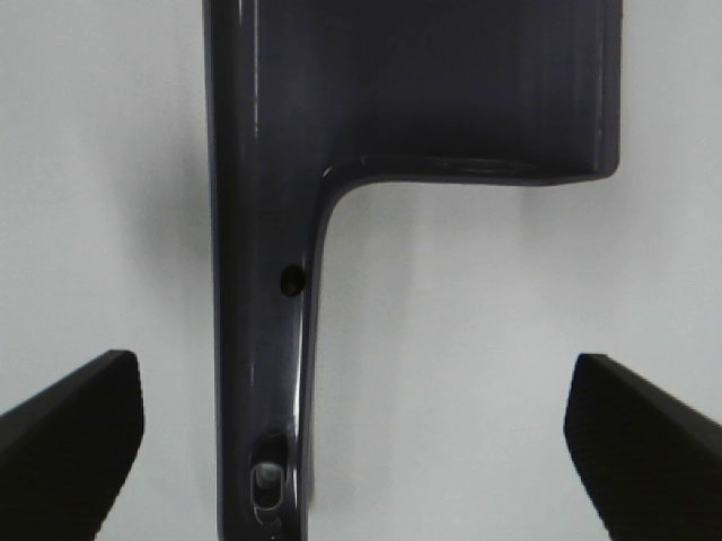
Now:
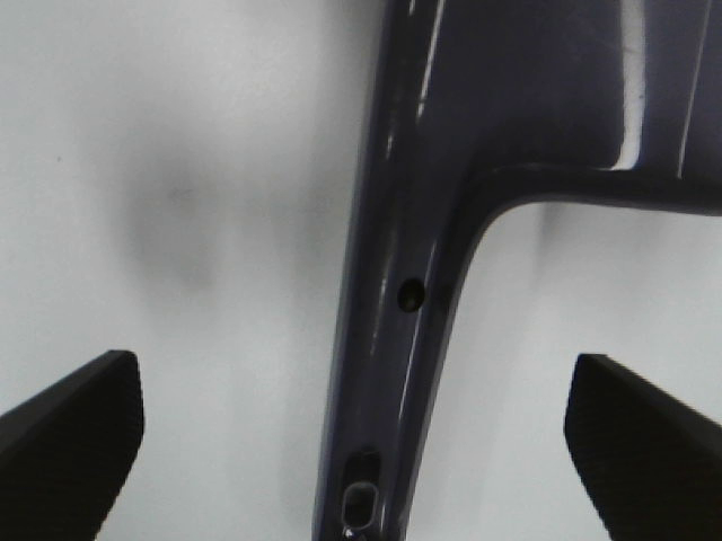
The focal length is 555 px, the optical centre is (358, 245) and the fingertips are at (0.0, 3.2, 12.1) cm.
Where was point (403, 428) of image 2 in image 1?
[300, 410]
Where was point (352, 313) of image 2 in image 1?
[222, 302]
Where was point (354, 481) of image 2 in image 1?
[257, 463]
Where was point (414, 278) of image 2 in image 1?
[293, 265]
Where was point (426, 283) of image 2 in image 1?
[304, 268]
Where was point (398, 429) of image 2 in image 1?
[297, 411]
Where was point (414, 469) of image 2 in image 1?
[308, 448]
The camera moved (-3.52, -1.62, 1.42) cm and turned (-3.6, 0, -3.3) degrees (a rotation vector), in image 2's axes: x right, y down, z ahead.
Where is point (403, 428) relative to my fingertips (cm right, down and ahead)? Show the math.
Same point in image 1: (300, 410)
Lens distortion: small
With the camera's turn undone = (300, 410) rotated by (3.6, 0, 3.3) degrees = (293, 369)
Shift in x = 293 - 403 = -110 px
Pixels from centre = 293 - 358 = -65 px
Depth = (focal length * move right - pixels from centre * move ahead) / shift = (555 * (-3.52) - (-65) * 1.42) / (-110) = (-1953.6 - (-92.3)) / (-110) = -1861.3 / (-110) = 16.9 cm
Right of the camera = (x - centre x) * depth / focal length = (403 - 358) * 16.9 / 555 = 1.4 cm
Down from the camera = (y - centre y) * depth / focal length = (428 - 245) * 16.9 / 555 = 5.6 cm
From the fingertips = (right, down, depth) - fingertips = (1.4, 5.6, 16.9) - (0.0, 3.2, 12.1) = (1.4, 2.4, 4.8) cm
Is that point where the fingertips would close? no
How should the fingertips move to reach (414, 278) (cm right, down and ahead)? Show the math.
Same point in image 1: (293, 265)
Lens distortion: small
With the camera's turn undone = (293, 265) rotated by (3.6, 0, 3.3) degrees = (293, 226)
Shift in x = 293 - 414 = -121 px
Pixels from centre = 293 - 358 = -65 px
Depth = (focal length * move right - pixels from centre * move ahead) / shift = (555 * (-3.52) - (-65) * 1.42) / (-121) = (-1953.6 - (-92.3)) / (-121) = -1861.3 / (-121) = 15.4 cm
Right of the camera = (x - centre x) * depth / focal length = (414 - 358) * 15.4 / 555 = 1.6 cm
Down from the camera = (y - centre y) * depth / focal length = (278 - 245) * 15.4 / 555 = 0.9 cm
From the fingertips = (right, down, depth) - fingertips = (1.6, 0.9, 15.4) - (0.0, 3.2, 12.1) = (1.6, -2.3, 3.3) cm
Is that point where the fingertips would close? no
